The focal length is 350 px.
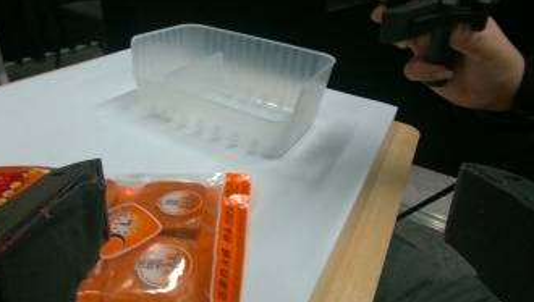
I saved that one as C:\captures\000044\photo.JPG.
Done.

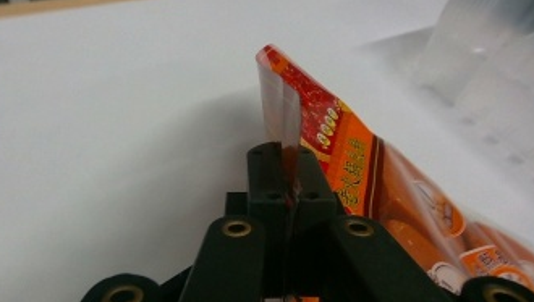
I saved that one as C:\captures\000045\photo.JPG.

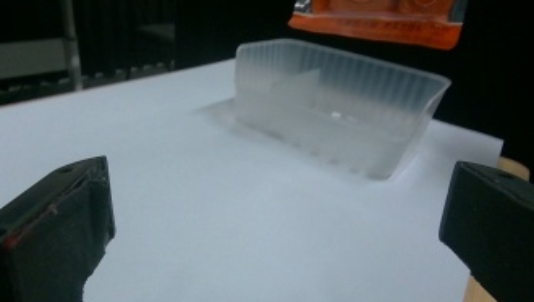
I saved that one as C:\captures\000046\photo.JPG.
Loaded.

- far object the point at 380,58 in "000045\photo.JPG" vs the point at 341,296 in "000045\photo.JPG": point at 380,58 in "000045\photo.JPG"
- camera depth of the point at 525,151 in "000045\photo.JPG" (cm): 31
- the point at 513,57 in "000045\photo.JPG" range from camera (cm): 37
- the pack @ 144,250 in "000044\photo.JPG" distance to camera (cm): 24
